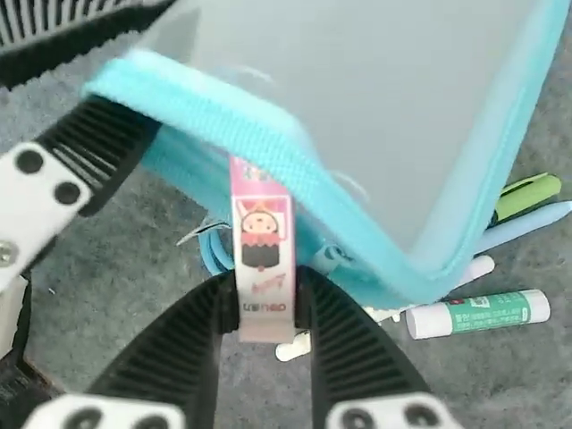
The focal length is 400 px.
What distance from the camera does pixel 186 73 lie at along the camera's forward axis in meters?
0.121

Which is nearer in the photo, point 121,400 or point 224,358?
point 121,400

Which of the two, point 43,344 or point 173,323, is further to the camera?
point 43,344

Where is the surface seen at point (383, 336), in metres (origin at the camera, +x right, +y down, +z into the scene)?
(0.021, 0.029, 0.097)

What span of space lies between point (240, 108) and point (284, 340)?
0.232 ft

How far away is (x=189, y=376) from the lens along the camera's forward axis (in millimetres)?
85

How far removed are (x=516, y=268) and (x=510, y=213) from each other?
0.125 feet

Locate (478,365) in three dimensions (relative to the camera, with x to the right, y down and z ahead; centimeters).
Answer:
(12.0, 9.8, 26.3)

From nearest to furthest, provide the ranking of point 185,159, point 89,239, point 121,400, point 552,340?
point 121,400 → point 185,159 → point 89,239 → point 552,340

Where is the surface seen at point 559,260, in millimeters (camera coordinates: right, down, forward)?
(166, 29, 254)

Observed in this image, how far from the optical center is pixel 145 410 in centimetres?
7.4

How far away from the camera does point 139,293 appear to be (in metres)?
0.245

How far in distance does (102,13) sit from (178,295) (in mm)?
166

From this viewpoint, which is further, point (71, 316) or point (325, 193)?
point (71, 316)

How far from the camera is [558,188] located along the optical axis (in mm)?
242

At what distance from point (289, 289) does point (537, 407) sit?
24.8 cm

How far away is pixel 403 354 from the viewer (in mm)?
91

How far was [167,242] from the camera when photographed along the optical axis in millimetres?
240

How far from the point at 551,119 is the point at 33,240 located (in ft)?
0.870

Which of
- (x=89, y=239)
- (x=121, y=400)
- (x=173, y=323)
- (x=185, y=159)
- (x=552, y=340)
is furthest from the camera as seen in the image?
(x=552, y=340)

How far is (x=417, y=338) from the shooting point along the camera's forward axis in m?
0.243

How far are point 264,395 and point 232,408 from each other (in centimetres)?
2.3

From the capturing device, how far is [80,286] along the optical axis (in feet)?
0.797
